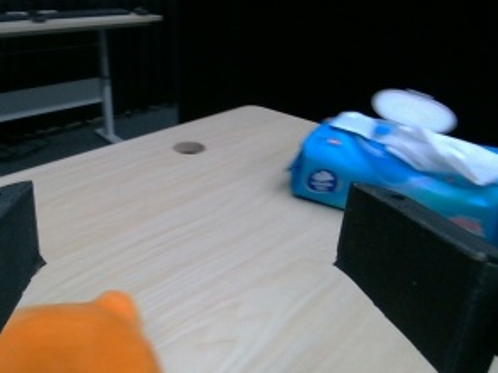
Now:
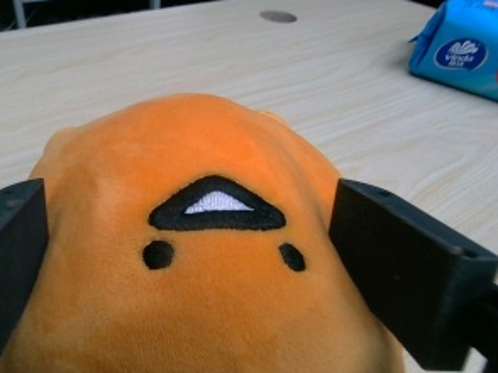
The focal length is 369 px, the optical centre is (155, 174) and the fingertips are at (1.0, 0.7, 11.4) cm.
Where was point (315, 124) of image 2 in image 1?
[207, 261]
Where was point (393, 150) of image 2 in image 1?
[271, 278]
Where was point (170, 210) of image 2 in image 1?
out of view
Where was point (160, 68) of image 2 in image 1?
[79, 217]
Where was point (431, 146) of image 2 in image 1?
[302, 270]
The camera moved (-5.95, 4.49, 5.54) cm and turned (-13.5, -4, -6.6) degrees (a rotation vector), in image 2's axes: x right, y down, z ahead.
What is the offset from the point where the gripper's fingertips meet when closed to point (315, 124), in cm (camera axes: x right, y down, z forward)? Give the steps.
Match in image 1: (207, 261)
Lens distortion: small
Corrected for the turn = (207, 261) rotated by (13.5, 4, 6.6) degrees = (226, 180)
Disparity in x = 226 - 315 = -89 px
Pixels from centre = 226 - 155 = 71 px
Depth = (focal length × move right - pixels from centre × move ahead) / disparity = (369 × (-5.95) - 71 × 5.54) / (-89) = (-2195.55 - 393.34) / (-89) = -2588.89 / (-89) = 29.1 cm
Right of the camera = (x - centre x) × depth / focal length = (315 - 155) × 29.1 / 369 = 12.6 cm
Down from the camera = (y - centre y) × depth / focal length = (124 - 174) × 29.1 / 369 = -3.9 cm
From the fingertips = (right, down, depth) - fingertips = (12.6, -3.9, 29.1) - (1.0, 0.7, 11.4) = (11.6, -4.6, 17.7) cm
If I closed now, would that point be between the fingertips? no
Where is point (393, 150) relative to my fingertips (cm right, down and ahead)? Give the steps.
Match in image 1: (271, 278)
Lens distortion: small
Corrected for the turn = (271, 278) rotated by (13.5, 4, 6.6) degrees = (287, 204)
Disparity in x = 287 - 393 = -106 px
Pixels from centre = 287 - 155 = 132 px
Depth = (focal length × move right - pixels from centre × move ahead) / disparity = (369 × (-5.95) - 132 × 5.54) / (-106) = (-2195.55 - 731.28) / (-106) = -2926.83 / (-106) = 27.6 cm
Right of the camera ≈ 18.0 cm
Down from the camera ≈ -1.9 cm
From the fingertips = (right, down, depth) - fingertips = (18.0, -1.9, 27.6) - (1.0, 0.7, 11.4) = (17.0, -2.6, 16.2) cm
If I closed now, would that point be between the fingertips? no
